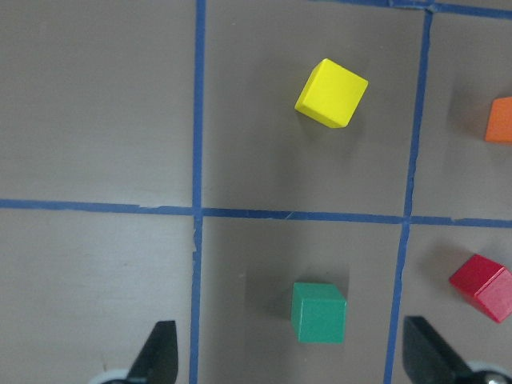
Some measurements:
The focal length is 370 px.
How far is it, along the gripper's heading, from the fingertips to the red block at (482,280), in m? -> I'd say 0.244 meters.
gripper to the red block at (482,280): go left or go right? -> I'd say right.
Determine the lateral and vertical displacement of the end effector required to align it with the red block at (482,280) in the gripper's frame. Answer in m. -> It's 0.233 meters right and 0.066 meters down.
